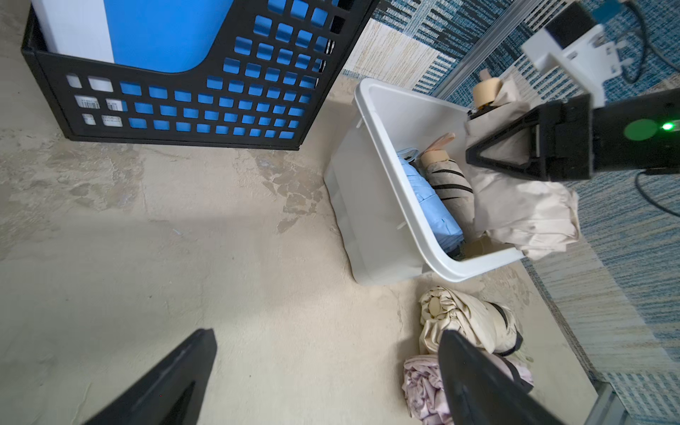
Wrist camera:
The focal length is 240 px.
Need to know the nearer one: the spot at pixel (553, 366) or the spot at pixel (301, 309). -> spot at pixel (301, 309)
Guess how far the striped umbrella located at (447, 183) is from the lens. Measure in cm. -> 38.7
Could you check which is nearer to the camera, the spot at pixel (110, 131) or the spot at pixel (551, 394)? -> spot at pixel (110, 131)
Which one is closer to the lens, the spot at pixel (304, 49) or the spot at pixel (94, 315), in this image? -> spot at pixel (94, 315)
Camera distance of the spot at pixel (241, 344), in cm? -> 22.1
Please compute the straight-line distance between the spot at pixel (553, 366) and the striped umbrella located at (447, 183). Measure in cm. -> 35.7
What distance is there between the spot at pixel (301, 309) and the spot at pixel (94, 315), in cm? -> 17.3
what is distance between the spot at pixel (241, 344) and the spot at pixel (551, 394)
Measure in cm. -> 49.1
